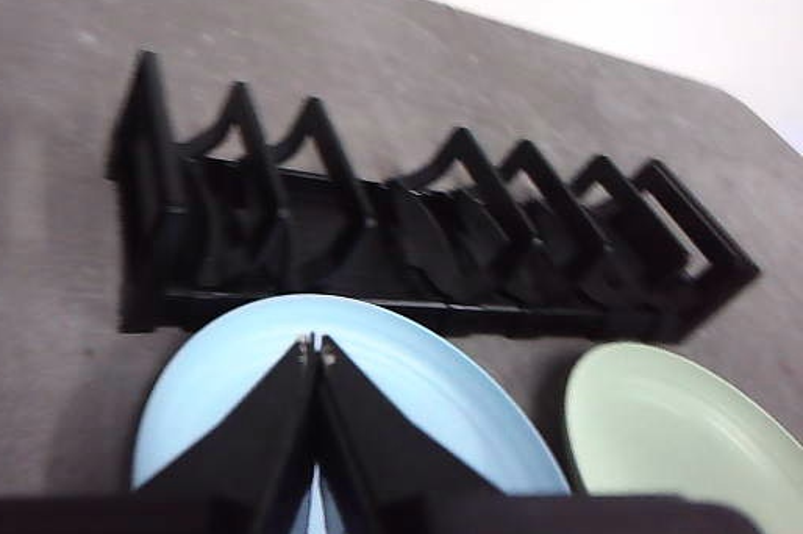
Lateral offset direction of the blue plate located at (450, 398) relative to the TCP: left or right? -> Right
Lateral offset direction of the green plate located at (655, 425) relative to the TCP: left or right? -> Right
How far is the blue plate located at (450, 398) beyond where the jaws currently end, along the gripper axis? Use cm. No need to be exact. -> 21 centimetres
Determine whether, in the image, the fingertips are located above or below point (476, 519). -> Above
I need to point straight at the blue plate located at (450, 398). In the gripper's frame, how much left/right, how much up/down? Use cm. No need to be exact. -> 7 centimetres right, then 15 centimetres down
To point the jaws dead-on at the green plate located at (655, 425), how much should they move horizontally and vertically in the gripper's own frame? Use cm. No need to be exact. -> 21 centimetres right, then 20 centimetres down
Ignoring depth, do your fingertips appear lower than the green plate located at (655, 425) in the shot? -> No
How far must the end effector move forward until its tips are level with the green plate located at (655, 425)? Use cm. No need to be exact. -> 25 centimetres
